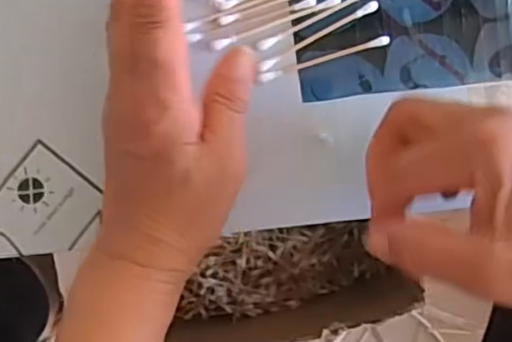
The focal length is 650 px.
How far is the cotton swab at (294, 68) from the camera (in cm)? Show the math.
Edge pixels: (258, 73), (388, 43)
Physical size ≈ 7.2 cm
Size in the image = √((388 − 258)² + (73 − 43)²) = 133 px
Depth = focal length × physical size / size in the image = 650 × 7.2 / 133 = 35.2 cm
